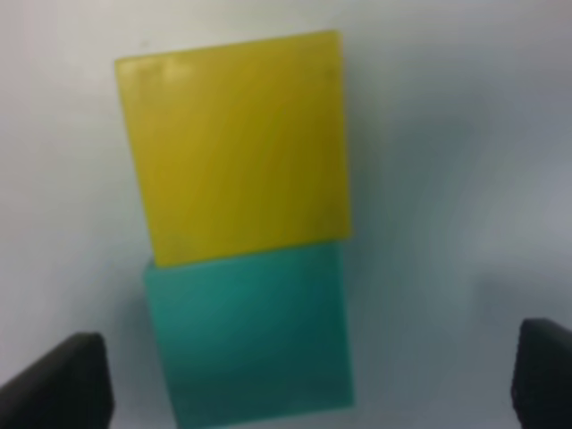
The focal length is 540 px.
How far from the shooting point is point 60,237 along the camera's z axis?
0.135 metres

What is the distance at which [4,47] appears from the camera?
12.3cm

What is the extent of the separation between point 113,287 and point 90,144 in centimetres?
3.6

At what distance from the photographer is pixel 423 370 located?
156 mm

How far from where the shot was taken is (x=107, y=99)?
0.421 ft

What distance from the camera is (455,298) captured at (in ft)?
0.494

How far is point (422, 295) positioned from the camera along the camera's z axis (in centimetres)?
14.9

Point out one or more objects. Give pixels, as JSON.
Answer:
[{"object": "teal-green cube", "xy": [250, 344]}]

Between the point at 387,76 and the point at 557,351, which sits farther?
the point at 387,76

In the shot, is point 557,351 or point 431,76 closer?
point 557,351

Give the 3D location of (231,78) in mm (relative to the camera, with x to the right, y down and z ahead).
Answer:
(-11, -26, 102)

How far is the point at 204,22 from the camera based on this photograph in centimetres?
12.5

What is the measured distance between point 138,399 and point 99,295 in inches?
1.24

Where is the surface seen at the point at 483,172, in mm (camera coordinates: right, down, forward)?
(50, -11, 141)

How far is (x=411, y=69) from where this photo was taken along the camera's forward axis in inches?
5.17

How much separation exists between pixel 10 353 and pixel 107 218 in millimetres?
44
